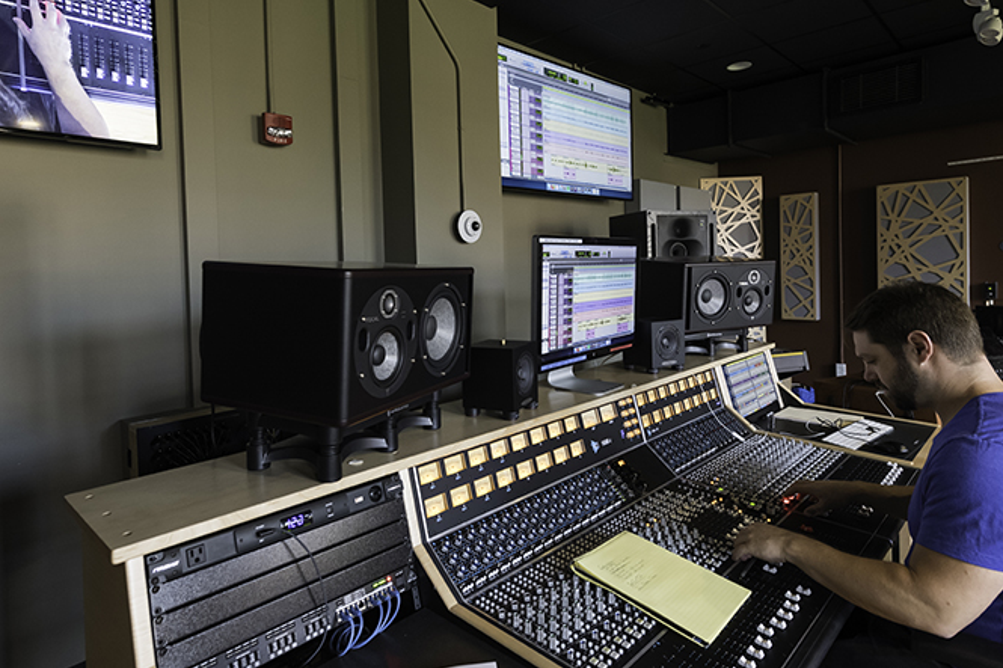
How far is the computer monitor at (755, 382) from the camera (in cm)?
237.5
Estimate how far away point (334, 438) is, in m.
1.080
